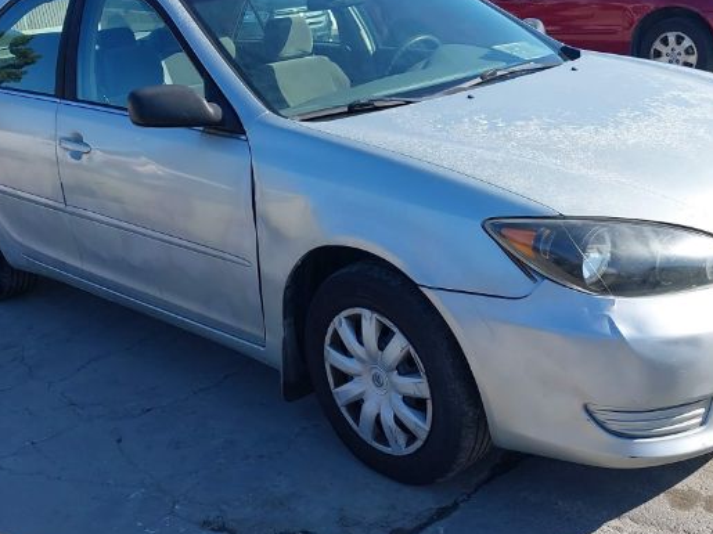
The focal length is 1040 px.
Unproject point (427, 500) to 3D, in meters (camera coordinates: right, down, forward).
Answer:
(0.22, 0.73, 3.29)

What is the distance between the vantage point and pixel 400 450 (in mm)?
3304

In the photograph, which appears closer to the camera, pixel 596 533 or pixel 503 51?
pixel 596 533

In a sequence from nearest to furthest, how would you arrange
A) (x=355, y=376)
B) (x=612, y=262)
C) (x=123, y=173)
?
(x=612, y=262) < (x=355, y=376) < (x=123, y=173)

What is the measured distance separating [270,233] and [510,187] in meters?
0.91

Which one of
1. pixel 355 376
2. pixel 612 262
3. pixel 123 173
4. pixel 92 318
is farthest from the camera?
pixel 92 318

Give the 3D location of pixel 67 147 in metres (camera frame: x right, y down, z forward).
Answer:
(-1.21, -0.50, 4.37)

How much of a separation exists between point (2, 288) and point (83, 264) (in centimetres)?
107

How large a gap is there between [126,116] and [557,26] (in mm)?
6861

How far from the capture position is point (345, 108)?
3.65 m

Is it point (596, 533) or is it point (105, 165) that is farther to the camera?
point (105, 165)

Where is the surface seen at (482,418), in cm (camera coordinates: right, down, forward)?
(37, 45, 308)

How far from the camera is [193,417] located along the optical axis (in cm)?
404

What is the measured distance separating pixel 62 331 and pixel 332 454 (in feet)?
6.56

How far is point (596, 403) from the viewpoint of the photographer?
278cm

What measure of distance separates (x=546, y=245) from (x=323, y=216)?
78 cm

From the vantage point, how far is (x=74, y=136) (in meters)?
4.34

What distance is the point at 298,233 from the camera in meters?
3.38

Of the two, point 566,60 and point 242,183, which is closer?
point 242,183

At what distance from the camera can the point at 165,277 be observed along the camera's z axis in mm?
4053

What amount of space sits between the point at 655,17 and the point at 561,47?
5493mm

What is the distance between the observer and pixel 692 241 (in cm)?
280

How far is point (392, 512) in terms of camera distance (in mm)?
3236
